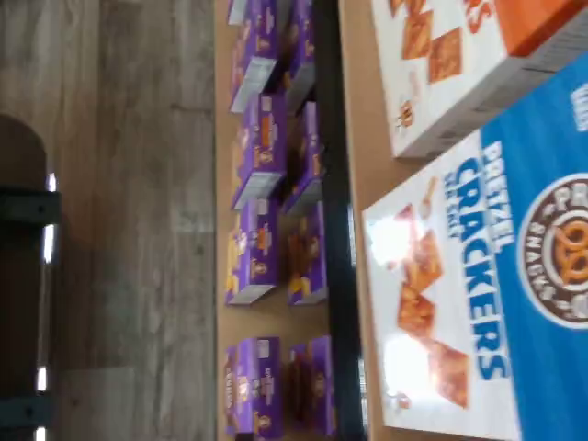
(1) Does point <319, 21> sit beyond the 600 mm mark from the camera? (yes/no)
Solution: No
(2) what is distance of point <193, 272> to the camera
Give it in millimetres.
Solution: 1062 mm
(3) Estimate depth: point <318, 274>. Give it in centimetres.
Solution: 87.2 cm
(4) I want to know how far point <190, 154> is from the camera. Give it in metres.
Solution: 1.130 m
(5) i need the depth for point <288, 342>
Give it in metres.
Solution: 1.002 m
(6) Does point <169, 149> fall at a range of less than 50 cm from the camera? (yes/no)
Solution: No
